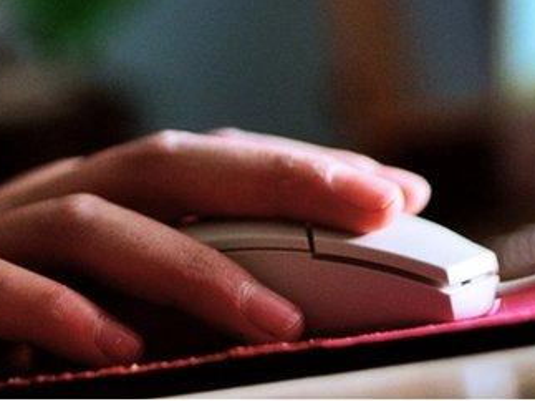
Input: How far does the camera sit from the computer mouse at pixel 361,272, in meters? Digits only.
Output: 0.540
